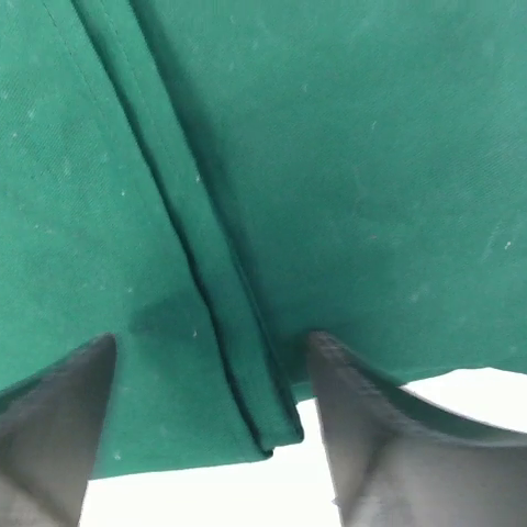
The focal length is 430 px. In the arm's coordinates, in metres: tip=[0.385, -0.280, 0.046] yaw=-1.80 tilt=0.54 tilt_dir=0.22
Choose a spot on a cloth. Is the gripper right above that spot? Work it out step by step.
Cloth: pixel (203, 181)
Where the gripper would land: (212, 337)
Gap right in the image ~ -0.004 m
Gap up in the image ~ 0.053 m
Image right, in the arm's axes = (cos(yaw), sin(yaw)) = (cos(-1.80), sin(-1.80)) = (-0.227, -0.974)
Image up, in the arm's axes = (-sin(yaw), cos(yaw)) = (0.974, -0.227)
Move = gap right * image right + gap up * image up = -0.004 * (-0.227, -0.974) + 0.053 * (0.974, -0.227) = (0.053, -0.008) m
New position = tip + move = (0.385, -0.280) + (0.053, -0.008) = (0.438, -0.288) m
Distance to move = sqrt(0.053**2 + (-0.008)**2) = 0.054 m
Lined up (within 0.02 m)? 0.054 >= 0.02, so no
